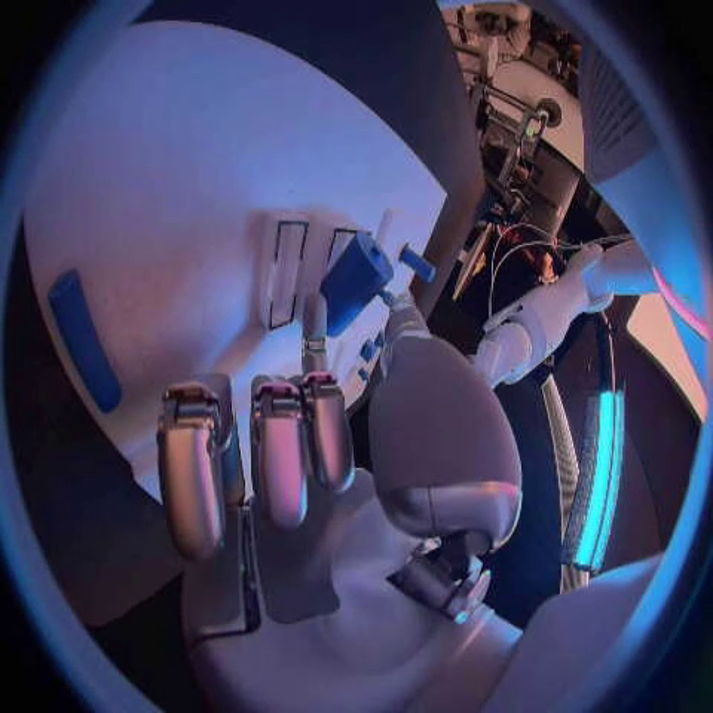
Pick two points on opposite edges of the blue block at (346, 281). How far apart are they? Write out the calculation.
Physical size ≈ 3.0 cm
Edges: (330, 269), (371, 301)
Apparent size = √((371 - 330)² + (301 - 269)²) = 52 px
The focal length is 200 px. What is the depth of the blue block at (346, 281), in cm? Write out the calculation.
Distance from the camera = focal length · physical size / apparent size = 200 · 3.0 / 52 = 11.5 cm
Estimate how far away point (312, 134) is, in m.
0.078
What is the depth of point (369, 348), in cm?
27.8
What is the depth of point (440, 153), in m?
0.174
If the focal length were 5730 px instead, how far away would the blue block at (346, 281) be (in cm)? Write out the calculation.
Distance from the camera = focal length · physical size / apparent size = 5730 · 3.0 / 52 = 330.6 cm
